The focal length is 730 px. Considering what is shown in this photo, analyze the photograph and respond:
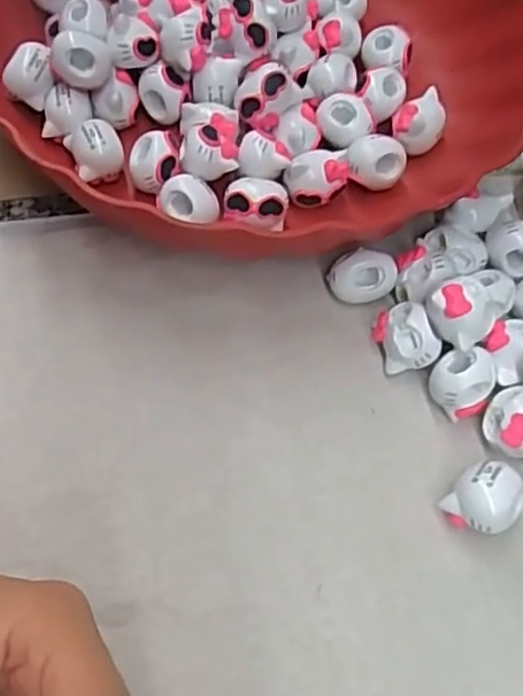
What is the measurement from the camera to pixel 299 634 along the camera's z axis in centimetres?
24.0

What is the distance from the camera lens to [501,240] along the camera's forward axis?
0.997 ft

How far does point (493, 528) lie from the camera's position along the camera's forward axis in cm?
25.2

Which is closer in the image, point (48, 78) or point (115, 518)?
point (115, 518)

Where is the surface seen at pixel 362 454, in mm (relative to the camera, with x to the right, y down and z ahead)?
(36, 39, 274)

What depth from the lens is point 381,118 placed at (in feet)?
1.108

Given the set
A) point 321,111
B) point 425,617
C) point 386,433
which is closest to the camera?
point 425,617

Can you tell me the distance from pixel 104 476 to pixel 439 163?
192 millimetres

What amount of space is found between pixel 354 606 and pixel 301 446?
5.8cm

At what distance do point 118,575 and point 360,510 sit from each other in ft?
0.287

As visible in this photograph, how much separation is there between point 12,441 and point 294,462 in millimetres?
104

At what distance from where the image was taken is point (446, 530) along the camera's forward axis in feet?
0.865

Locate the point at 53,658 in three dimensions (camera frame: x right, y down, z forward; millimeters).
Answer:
(-44, 66, 148)

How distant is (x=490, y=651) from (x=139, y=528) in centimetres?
12.1

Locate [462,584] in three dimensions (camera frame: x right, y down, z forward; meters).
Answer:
(0.066, 0.080, 0.256)

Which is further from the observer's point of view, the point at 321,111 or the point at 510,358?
the point at 321,111

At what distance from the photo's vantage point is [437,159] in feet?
1.080

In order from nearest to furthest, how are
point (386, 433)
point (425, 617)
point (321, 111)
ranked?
point (425, 617)
point (386, 433)
point (321, 111)

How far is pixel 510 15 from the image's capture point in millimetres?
339

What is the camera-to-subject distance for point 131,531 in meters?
0.249

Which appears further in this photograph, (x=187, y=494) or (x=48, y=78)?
(x=48, y=78)

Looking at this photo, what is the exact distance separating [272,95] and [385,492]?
0.164 metres

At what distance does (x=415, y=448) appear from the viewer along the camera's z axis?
0.913ft
